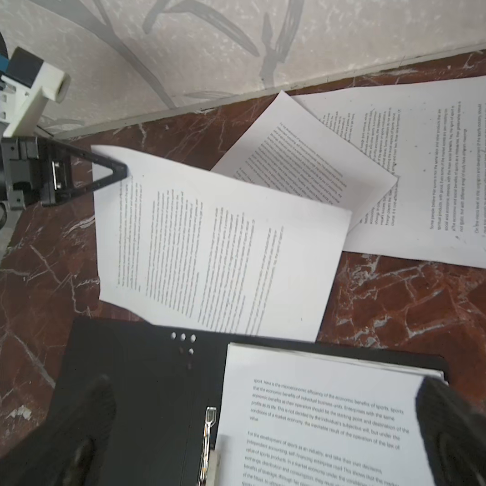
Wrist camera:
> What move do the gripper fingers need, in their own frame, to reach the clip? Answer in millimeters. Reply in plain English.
It's 54 millimetres to the left, 240 millimetres down and 142 millimetres forward.
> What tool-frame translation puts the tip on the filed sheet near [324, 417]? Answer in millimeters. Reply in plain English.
Roughly 61 millimetres to the right, 200 millimetres down and 116 millimetres forward.
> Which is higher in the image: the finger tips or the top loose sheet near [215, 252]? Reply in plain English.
The top loose sheet near [215, 252] is higher in the image.
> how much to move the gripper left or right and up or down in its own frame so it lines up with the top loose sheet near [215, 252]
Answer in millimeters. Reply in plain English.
The in-plane displacement from the gripper axis to the top loose sheet near [215, 252] amounts to 49 millimetres to the left and 101 millimetres down.
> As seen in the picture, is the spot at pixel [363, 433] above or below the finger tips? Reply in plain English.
In the picture, the spot at pixel [363, 433] is below the finger tips.
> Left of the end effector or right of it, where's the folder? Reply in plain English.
The folder? left.
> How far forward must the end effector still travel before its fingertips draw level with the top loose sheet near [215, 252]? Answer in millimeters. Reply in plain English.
The top loose sheet near [215, 252]: 228 millimetres.
